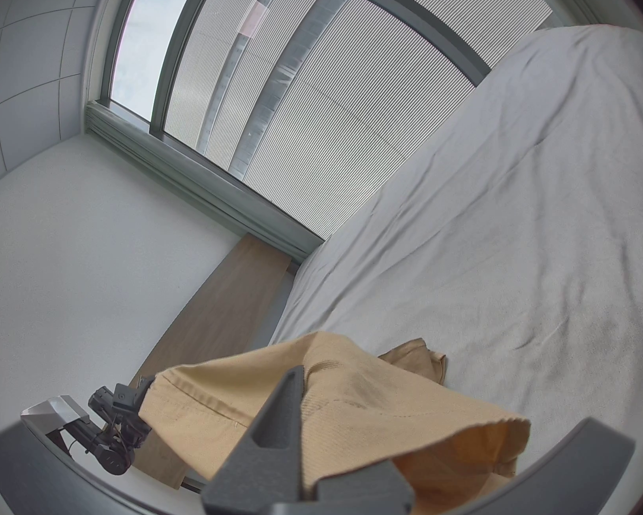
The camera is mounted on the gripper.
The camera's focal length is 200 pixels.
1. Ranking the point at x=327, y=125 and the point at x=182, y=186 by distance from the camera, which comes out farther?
point at x=182, y=186
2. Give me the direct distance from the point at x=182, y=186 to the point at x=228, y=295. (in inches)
36.1
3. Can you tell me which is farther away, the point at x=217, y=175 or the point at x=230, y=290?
point at x=217, y=175
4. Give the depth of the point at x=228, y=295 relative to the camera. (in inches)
43.4
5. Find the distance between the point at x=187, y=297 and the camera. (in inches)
40.6
